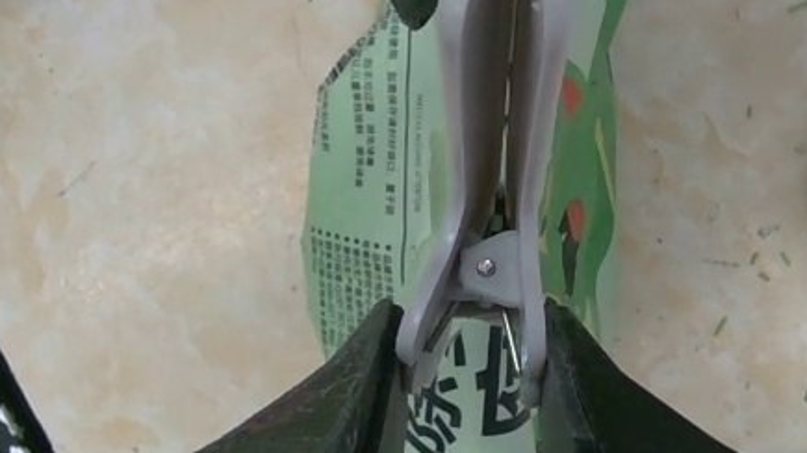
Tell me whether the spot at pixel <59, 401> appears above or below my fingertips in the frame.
below
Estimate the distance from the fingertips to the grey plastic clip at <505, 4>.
~60 mm
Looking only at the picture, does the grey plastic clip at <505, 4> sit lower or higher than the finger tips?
higher
